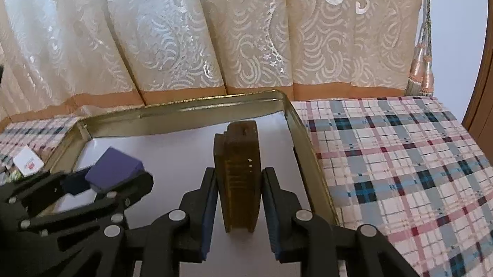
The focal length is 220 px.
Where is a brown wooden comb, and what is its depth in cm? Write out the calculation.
Pixel: (237, 175)
Endpoints: (216, 179), (261, 175)
Apparent span = √((261 − 216)² + (179 − 175)²) = 45 px
Physical span ≈ 2.4 cm
Depth = focal length × physical span ÷ apparent span = 220 × 2.4 ÷ 45 = 11.7 cm
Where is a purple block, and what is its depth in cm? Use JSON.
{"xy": [114, 168], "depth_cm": 14.7}
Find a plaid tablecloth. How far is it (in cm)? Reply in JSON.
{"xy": [411, 158], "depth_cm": 19.1}
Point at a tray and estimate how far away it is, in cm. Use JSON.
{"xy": [299, 133], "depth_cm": 19.9}
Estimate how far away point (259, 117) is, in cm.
26.2
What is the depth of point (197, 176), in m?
0.212
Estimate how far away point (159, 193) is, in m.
0.199
